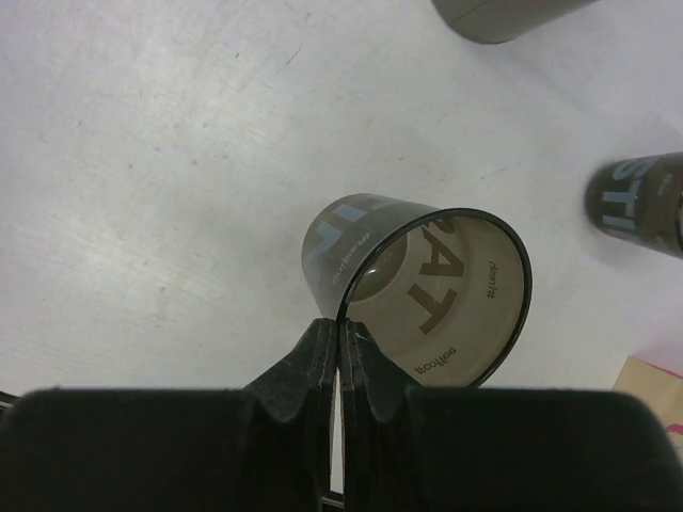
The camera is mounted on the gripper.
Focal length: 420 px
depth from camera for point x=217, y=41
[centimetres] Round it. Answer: 26
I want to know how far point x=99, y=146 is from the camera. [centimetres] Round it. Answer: 26
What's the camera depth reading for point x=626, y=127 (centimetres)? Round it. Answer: 36
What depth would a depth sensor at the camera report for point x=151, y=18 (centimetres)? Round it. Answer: 25
